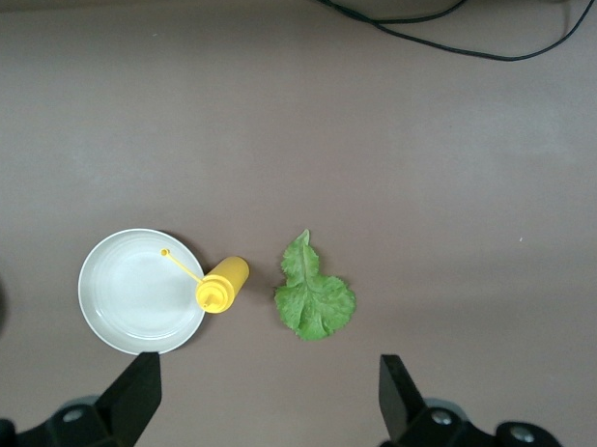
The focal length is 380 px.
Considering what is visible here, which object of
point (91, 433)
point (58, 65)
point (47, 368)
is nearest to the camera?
point (91, 433)

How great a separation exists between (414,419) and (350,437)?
583 millimetres

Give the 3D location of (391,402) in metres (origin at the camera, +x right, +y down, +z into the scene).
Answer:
(0.032, 0.061, 0.127)

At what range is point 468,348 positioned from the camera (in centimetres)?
59.2

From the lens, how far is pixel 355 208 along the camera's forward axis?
57.7 cm

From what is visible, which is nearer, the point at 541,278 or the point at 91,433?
the point at 91,433

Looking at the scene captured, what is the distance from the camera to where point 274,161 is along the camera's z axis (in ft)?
1.876

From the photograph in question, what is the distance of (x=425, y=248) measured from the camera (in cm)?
58.1

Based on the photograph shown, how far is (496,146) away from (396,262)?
232mm

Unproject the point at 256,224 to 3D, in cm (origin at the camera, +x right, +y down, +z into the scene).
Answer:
(-6.5, 0.2, 58.0)

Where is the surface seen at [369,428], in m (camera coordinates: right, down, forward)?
(0.116, 0.336, 0.605)

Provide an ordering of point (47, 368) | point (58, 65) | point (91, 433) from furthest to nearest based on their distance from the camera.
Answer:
point (47, 368) > point (58, 65) > point (91, 433)

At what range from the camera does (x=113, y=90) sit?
22.23 inches

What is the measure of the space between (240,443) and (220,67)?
0.601m

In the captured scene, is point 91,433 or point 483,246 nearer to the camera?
point 91,433

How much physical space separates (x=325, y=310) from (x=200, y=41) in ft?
1.468

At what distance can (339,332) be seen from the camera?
0.593 metres

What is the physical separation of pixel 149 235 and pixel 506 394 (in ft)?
2.039

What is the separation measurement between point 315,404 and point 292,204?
1.072ft

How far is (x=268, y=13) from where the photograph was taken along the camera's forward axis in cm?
55.4

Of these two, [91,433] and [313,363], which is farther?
[313,363]

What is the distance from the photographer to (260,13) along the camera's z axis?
55.4 cm

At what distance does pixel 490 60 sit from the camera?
0.557 m
